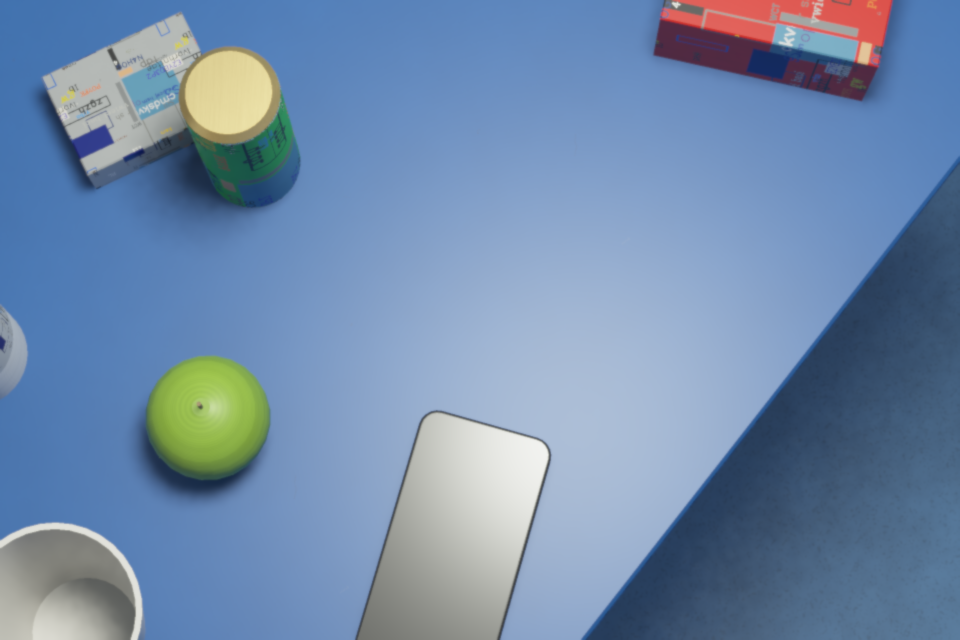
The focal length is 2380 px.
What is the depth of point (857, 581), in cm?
204.3
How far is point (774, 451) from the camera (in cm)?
206.8
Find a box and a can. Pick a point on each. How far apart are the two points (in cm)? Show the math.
Box: pixel (126, 100), depth ≈ 133.8 cm
Can: pixel (240, 126), depth ≈ 122.6 cm
Offset across the image ≈ 7.9 cm
Depth offset = 133.8 − 122.6 = 11.2 cm
Distance = √(offset across the image² + depth offset²) = √(7.9² + 11.2²) = 13.7 cm
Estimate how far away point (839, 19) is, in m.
1.310
